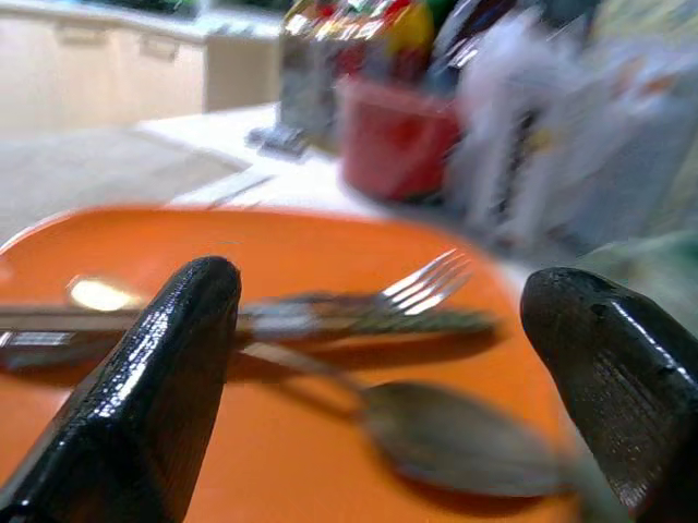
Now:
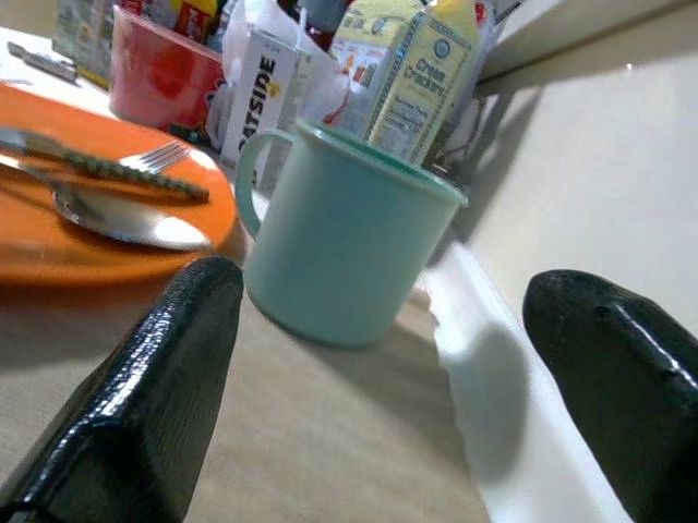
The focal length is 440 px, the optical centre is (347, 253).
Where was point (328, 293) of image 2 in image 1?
out of view
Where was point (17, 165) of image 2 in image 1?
[303, 363]
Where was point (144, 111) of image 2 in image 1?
[376, 184]
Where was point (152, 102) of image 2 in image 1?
[384, 174]
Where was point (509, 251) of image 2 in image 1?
out of view
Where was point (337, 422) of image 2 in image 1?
out of view
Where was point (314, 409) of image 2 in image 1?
out of view
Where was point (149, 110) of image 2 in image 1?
[382, 182]
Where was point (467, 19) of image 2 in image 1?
out of view
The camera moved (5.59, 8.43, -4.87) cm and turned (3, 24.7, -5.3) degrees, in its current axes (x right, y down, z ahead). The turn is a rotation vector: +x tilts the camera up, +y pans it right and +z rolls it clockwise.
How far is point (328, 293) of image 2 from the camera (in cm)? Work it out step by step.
Match in image 1: out of view, so can't triangulate
Depth ≈ 18.8 cm
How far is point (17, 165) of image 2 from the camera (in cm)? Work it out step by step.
Match in image 1: (303, 363)
Lens distortion: small
With the camera's turn undone = (303, 363) rotated by (-3, -24.7, 5.3) degrees = (72, 393)
Parallax in y = 393 - 165 = 228 px
Pixels from centre = 393 - 253 = 140 px
Depth = (focal length · move down - pixels from centre · move ahead) / parallax = (440 · 8.43 - 140 · (-4.87)) / 228 = (3709.2 - (-681.8)) / 228 = 4391 / 228 = 19.3 cm
